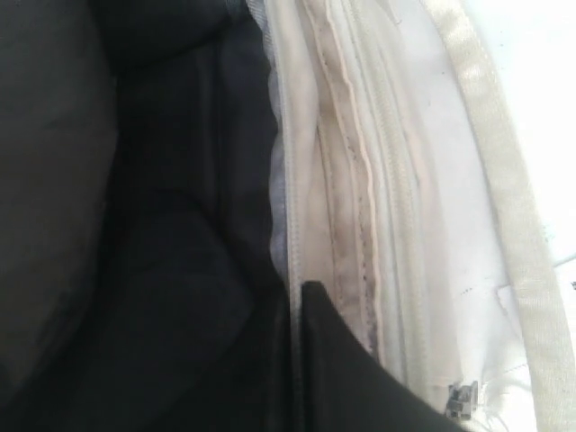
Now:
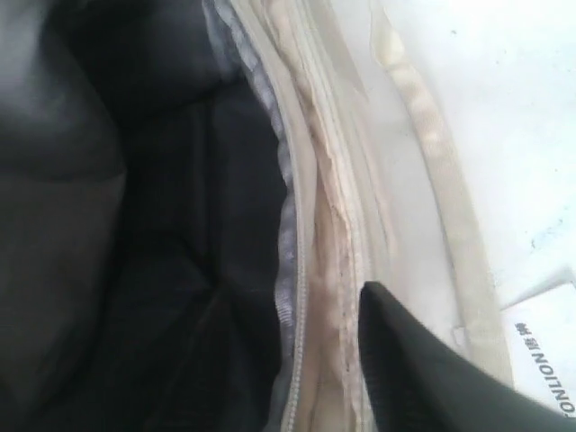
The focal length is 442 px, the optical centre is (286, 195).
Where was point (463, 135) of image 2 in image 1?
[511, 69]
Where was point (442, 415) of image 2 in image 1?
on the gripper
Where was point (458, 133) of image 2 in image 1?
[504, 68]
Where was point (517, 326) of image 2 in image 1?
[574, 284]
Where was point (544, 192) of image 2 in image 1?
out of view
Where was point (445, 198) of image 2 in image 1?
[489, 143]
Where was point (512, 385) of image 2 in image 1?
[567, 350]
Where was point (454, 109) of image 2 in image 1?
[499, 40]
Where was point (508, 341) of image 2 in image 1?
[564, 300]
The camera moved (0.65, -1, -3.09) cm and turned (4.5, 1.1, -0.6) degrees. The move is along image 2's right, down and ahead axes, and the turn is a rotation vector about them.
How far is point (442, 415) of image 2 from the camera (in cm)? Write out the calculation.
Same point in image 1: it moves with the camera, so can't triangulate
Estimated depth ≈ 6.2 cm
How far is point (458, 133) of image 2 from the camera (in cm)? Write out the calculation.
Same point in image 1: (504, 68)
Lens distortion: small
With the camera's turn undone = (504, 68) rotated by (-4.5, -1.1, 0.6) degrees = (491, 108)
Parallax in x = 491 - 458 = 33 px
Pixels from centre = 491 - 286 = 205 px
Depth = (focal length · move right - pixels from centre · move ahead) / parallax = (442 · 0.65 - 205 · (-3.09)) / 33 = (287.3 - (-633.45)) / 33 = 920.75 / 33 = 27.9 cm
